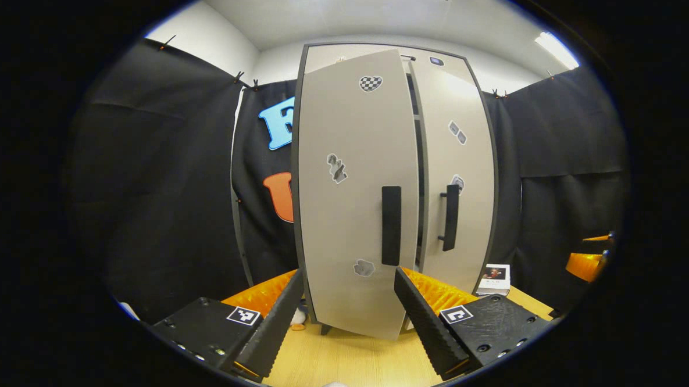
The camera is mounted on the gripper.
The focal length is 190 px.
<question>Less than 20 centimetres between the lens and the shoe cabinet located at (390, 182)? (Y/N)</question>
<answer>N.</answer>
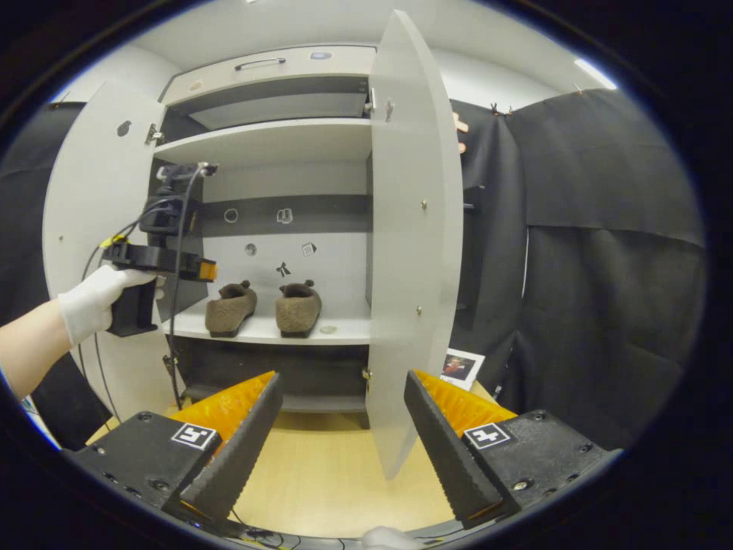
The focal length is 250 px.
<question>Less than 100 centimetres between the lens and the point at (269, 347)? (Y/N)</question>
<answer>Y.</answer>
